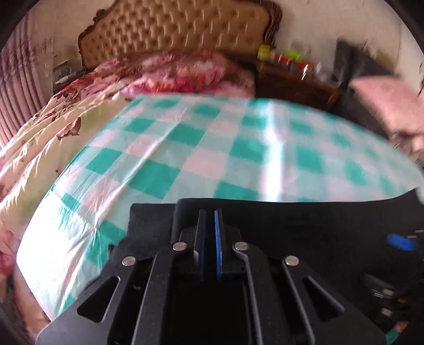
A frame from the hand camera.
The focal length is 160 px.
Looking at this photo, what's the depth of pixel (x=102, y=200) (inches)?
6.8 in.

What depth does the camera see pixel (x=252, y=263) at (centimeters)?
6.5 cm.

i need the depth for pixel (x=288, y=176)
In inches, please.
8.1 in.

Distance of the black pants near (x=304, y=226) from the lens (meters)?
0.144 m.

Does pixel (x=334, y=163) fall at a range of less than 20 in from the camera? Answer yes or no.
Yes.

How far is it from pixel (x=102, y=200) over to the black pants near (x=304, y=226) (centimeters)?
23.6 cm.

